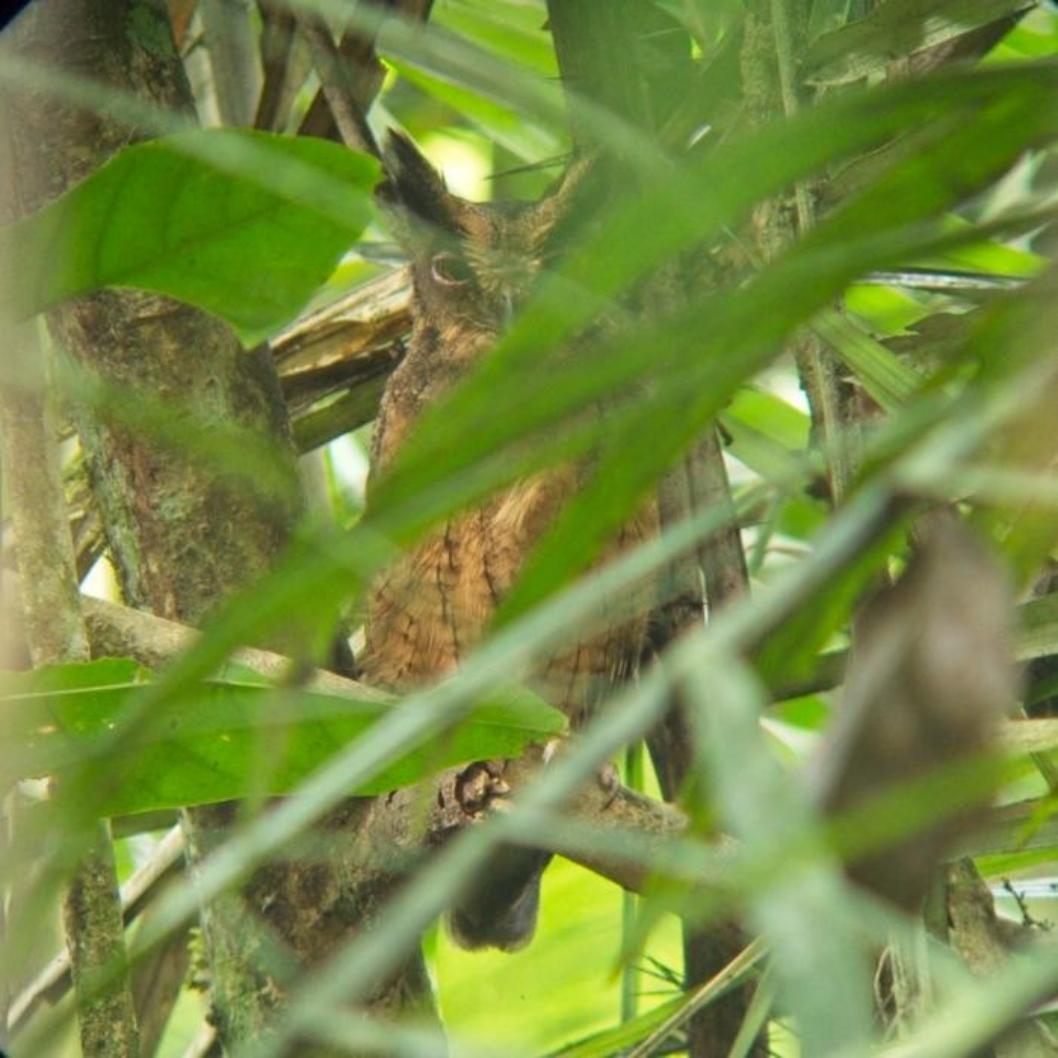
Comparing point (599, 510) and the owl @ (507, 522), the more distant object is the owl @ (507, 522).
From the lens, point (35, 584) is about 20.6 inches away.
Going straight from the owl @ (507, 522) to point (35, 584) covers 9.1 inches.
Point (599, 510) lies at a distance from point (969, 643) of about 2.0 inches.
